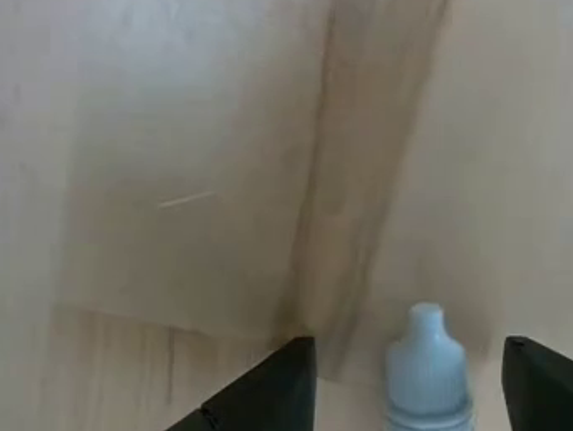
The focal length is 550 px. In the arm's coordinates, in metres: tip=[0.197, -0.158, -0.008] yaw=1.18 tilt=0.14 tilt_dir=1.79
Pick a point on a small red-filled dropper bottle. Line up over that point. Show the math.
Small red-filled dropper bottle: at (429, 403)
Where the gripper would land: (421, 367)
Offset right in the image ≈ 0.000 m
Offset up in the image ≈ -0.003 m
Image right, in the arm's axes = (cos(yaw), sin(yaw)) = (cos(1.18), sin(1.18)) = (0.381, 0.925)
Image up, in the arm's axes = (-sin(yaw), cos(yaw)) = (-0.925, 0.381)
Move = offset right × image right + offset up × image up = 0.000 × (0.381, 0.925) + (-0.003) × (-0.925, 0.381) = (0.003, -0.001) m
Goal = tip + move = (0.197, -0.158) + (0.003, -0.001) = (0.200, -0.159) m
Length of the move = √(0.003² + (-0.001)²) = 0.003 m
Lined up to begin with (within 0.02 m)? 0.003 < 0.02, so yes
